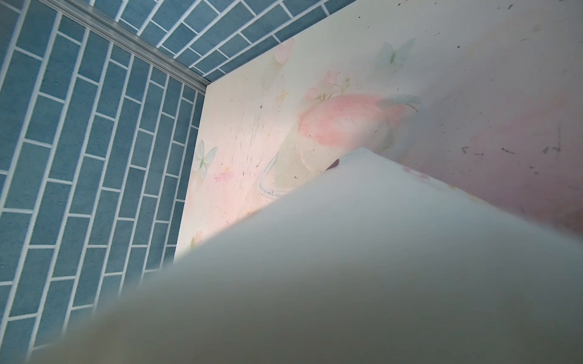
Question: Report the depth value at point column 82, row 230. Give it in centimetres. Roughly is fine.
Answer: ~46 centimeters

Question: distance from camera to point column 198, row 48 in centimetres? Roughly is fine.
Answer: ~51 centimeters

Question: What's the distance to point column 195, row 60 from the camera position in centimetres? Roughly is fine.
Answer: ~56 centimeters

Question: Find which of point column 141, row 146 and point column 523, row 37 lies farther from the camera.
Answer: point column 141, row 146

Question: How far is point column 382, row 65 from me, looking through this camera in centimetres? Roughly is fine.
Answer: ~28 centimeters

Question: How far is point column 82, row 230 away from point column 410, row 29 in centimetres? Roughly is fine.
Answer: ~71 centimeters

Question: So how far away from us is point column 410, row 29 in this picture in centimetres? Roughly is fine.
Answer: ~26 centimeters

